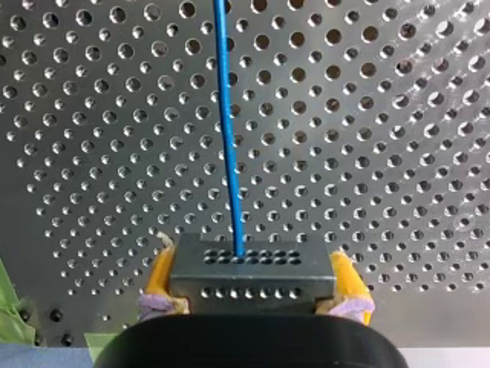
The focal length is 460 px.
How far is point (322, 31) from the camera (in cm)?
25.8
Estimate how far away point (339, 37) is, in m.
0.26
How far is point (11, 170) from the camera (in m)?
0.32
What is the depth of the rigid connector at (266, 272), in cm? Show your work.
Real span ≈ 4.0 cm
Edge pixels: (172, 272), (331, 272)
Apparent span = 331 − 172 = 159 px
Depth = focal length × real span / apparent span = 460 × 4.0 / 159 = 11.6 cm
